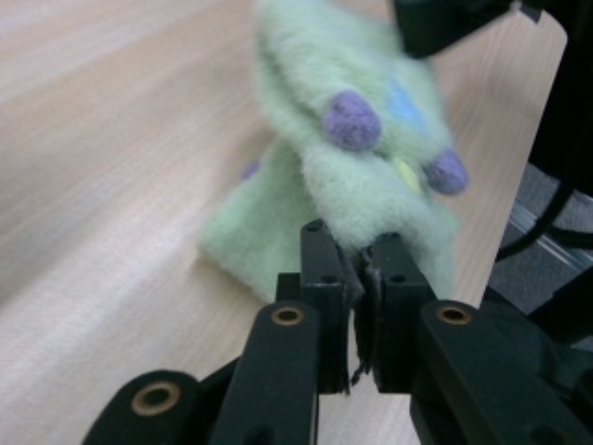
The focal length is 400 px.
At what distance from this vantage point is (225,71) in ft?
0.624

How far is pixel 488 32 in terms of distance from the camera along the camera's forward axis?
30.5cm

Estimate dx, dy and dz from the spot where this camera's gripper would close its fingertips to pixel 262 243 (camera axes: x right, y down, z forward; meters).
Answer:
(-0.025, -0.001, 0.017)

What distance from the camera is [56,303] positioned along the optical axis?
119 millimetres

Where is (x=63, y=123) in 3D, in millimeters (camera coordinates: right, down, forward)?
(-85, -36, 149)

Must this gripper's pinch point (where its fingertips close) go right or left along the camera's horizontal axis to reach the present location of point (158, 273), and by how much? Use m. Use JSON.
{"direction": "left", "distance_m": 0.059}

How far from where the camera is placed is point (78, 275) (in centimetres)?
12.5

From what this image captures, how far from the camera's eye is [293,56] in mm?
120

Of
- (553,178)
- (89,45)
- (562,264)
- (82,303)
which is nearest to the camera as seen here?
(82,303)

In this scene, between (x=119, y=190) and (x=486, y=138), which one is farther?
(x=486, y=138)

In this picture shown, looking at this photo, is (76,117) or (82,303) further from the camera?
(76,117)

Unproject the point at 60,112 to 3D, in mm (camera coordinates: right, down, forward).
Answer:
(-87, -41, 151)

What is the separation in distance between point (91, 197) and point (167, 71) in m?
0.071

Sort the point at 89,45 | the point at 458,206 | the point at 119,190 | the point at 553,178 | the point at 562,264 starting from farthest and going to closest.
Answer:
the point at 553,178 > the point at 562,264 > the point at 458,206 > the point at 89,45 > the point at 119,190

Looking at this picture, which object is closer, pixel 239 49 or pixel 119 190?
pixel 119 190

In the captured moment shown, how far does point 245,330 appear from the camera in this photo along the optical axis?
133 millimetres

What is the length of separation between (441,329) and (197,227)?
0.104 metres

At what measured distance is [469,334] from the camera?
0.060 meters

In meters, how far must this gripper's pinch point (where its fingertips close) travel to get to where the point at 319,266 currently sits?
0.037

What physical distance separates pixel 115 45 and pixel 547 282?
4.097ft

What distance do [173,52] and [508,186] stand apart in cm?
18.7

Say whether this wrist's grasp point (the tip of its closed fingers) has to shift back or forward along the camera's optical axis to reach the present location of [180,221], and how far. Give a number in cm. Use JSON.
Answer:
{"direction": "forward", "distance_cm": 3.2}

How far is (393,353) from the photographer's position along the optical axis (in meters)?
0.074

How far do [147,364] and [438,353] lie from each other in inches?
3.59

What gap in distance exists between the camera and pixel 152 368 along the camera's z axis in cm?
11.9

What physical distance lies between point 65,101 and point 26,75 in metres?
0.017

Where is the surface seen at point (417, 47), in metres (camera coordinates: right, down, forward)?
(0.042, -0.061, 0.137)
